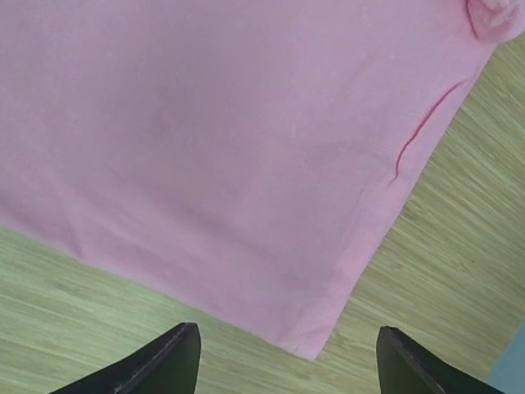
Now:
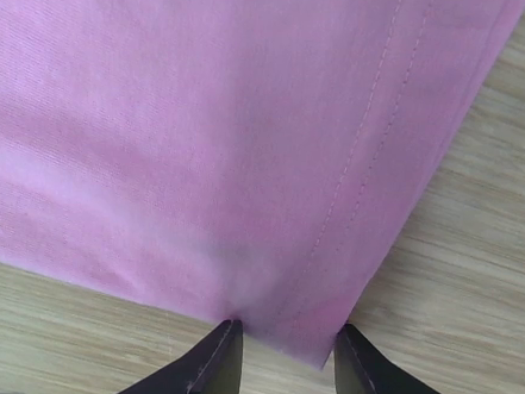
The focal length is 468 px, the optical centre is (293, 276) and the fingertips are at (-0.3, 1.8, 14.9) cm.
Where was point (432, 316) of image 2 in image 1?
[354, 336]
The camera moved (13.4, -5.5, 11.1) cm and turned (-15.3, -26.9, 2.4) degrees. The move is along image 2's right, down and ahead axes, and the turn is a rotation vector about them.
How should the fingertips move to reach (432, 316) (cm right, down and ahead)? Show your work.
In image 1: (354, 336)
Lens distortion: small
Without the rotation = (354, 336) rotated by (15.3, 26.9, -2.4) degrees = (615, 199)
Disparity in x = 615 - 432 = 183 px
Pixels from centre = 615 - 293 = 322 px
Depth = (focal length * move right - pixels from centre * move ahead) / disparity = (468 * 13.4 - 322 * 11.1) / 183 = (6271.2 - 3574.2) / 183 = 2697 / 183 = 14.7 cm
Right of the camera = (x - centre x) * depth / focal length = (432 - 293) * 14.7 / 468 = 4.4 cm
Down from the camera = (y - centre y) * depth / focal length = (316 - 276) * 14.7 / 468 = 1.3 cm
Offset = (right, down, depth) - fingertips = (4.4, 1.3, 14.7) - (-0.3, 1.8, 14.9) = (4.7, -0.5, -0.2) cm
Between the fingers? maybe
